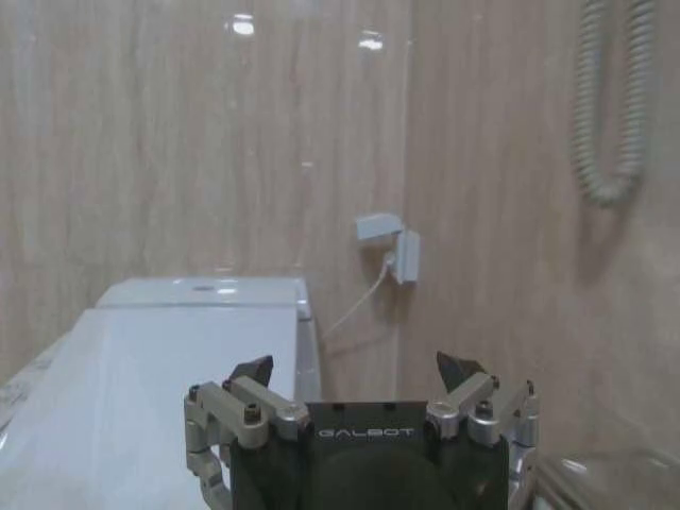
Please compute the straight-line distance between the spot at pixel x=88, y=271 and the spot at pixel x=593, y=295.
(A) 25 cm
(B) 51 cm
(C) 105 cm
C
how far the spot at pixel x=92, y=282 from the spot at pixel x=40, y=487
(A) 16 cm
(B) 25 cm
(C) 39 cm
(D) 61 cm
D
Of the two, the spot at pixel x=40, y=487 and the spot at pixel x=379, y=170, which one is farther back?
(A) the spot at pixel x=379, y=170
(B) the spot at pixel x=40, y=487
A
distance camera the spot at pixel x=88, y=271
(A) 44 cm
(B) 86 cm
B
